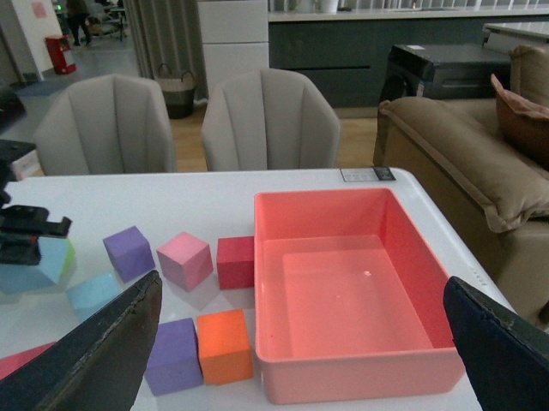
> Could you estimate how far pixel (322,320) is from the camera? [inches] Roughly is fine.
20 in
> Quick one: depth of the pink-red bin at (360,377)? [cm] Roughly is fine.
37 cm
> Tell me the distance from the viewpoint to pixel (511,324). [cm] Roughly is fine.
8 cm
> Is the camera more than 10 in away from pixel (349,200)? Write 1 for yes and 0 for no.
1
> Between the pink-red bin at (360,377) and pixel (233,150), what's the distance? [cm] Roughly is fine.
85 cm
